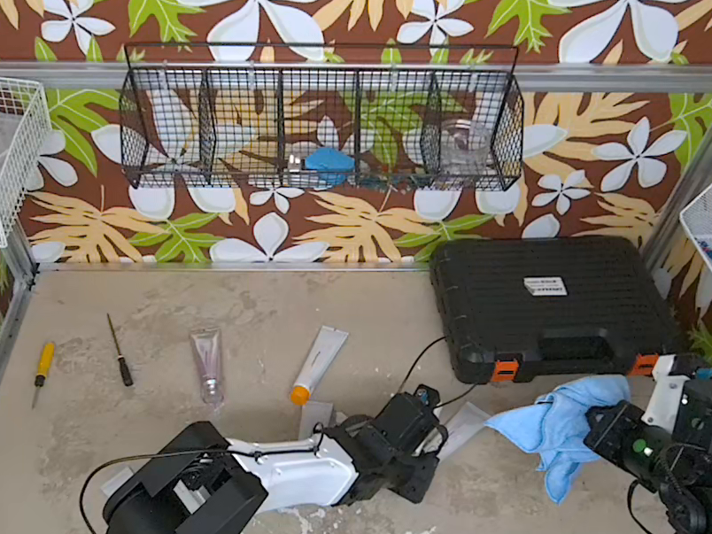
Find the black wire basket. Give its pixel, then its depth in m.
(208, 117), 0.994 m
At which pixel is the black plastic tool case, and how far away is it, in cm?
(522, 307), 110.2 cm
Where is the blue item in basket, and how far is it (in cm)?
(331, 164), 96.3 cm
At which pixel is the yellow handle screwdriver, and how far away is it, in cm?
(48, 352), 109.5 cm
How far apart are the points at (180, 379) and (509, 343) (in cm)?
53.5
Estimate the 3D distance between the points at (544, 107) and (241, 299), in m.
0.597
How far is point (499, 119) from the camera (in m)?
0.988
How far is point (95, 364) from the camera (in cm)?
109.4
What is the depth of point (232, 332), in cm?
113.9
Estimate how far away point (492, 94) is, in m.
0.954
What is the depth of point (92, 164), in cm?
109.4
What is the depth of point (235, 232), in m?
1.214
